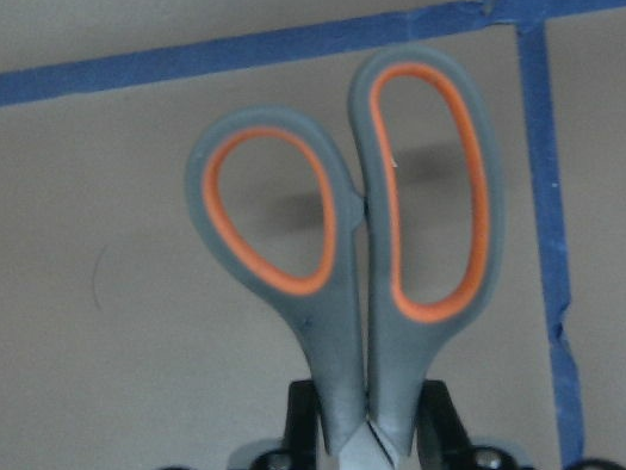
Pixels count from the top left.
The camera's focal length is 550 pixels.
**Give me the range from the camera to the point at [211, 333]. Answer in a sentence.**
The distance between the lens and the point at [211, 333] is 19.3 centimeters.

**The point at [370, 420] or the point at [42, 332], farther from camera? Answer in a sentence.**
Of the point at [370, 420] and the point at [42, 332], the one sitting further away is the point at [42, 332].

**Along the viewing direction, how far away is the point at [489, 45]? Answer in a sentence.**
The distance from the camera to the point at [489, 45] is 17.8 centimeters.

